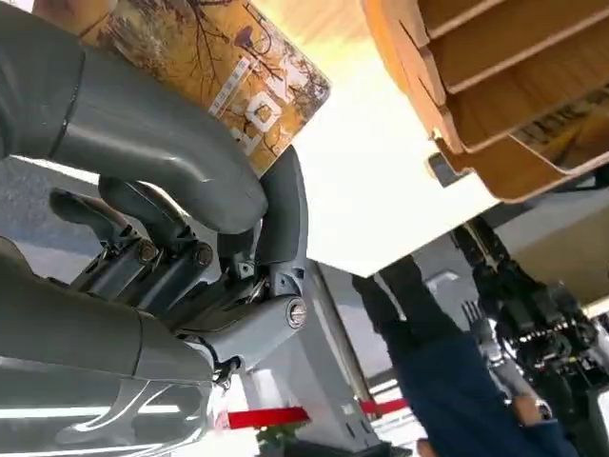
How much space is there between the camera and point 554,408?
67.04 inches

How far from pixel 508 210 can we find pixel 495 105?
2.83 metres

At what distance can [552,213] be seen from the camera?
2.82 m

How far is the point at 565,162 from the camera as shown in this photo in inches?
6.44

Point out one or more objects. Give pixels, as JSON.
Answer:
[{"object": "card", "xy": [218, 57]}]

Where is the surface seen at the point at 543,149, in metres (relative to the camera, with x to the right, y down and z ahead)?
(0.095, -0.032, 0.172)

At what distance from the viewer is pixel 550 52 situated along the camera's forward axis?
0.606 feet

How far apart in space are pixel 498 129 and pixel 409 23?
6.1 centimetres

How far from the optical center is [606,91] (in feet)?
0.57

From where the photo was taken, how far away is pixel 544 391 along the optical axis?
1.73m

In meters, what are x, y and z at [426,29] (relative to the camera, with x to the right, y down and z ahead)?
(0.044, -0.072, 0.153)

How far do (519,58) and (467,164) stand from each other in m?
0.06

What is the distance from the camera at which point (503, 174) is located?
8.08 inches

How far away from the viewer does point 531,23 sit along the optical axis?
0.16m

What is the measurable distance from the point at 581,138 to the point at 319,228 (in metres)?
0.33
